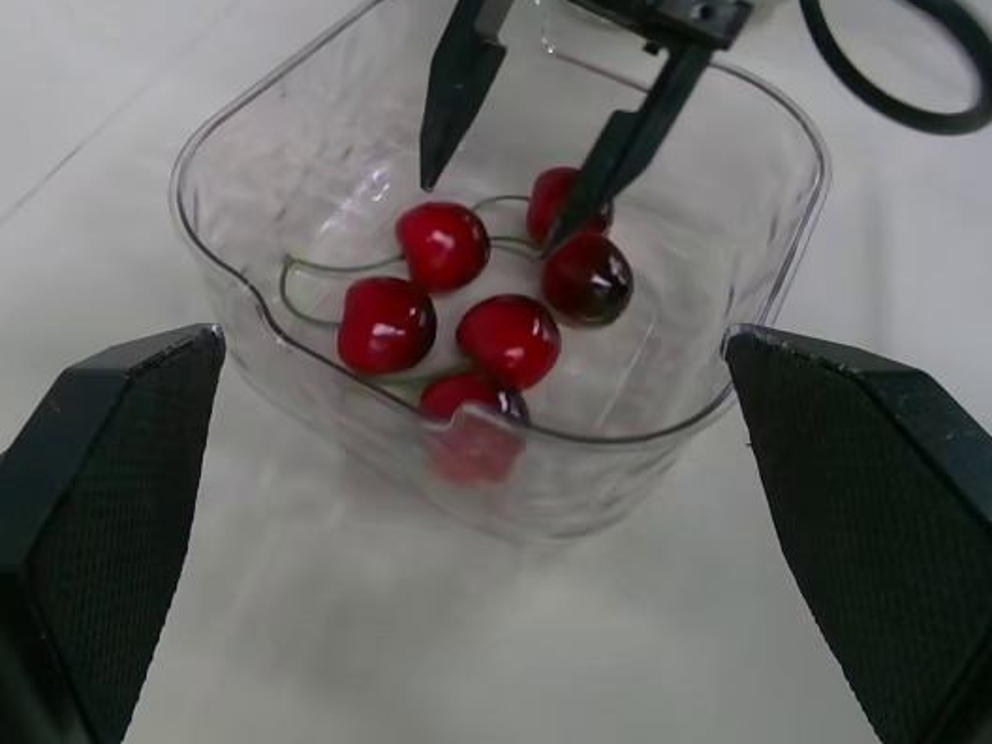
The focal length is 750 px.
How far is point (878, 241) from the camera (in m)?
0.282
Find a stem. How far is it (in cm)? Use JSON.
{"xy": [290, 263], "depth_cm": 26.3}
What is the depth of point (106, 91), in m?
0.325
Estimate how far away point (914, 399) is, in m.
0.070
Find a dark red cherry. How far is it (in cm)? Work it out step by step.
Pixel: (387, 329)
Edge pixels: (386, 277), (386, 372)
Span in the image = 372 - 277 = 95 px
True span ≈ 3.2 cm
Distance from the camera = focal length · true span / span in the image = 750 · 3.2 / 95 = 25.3 cm
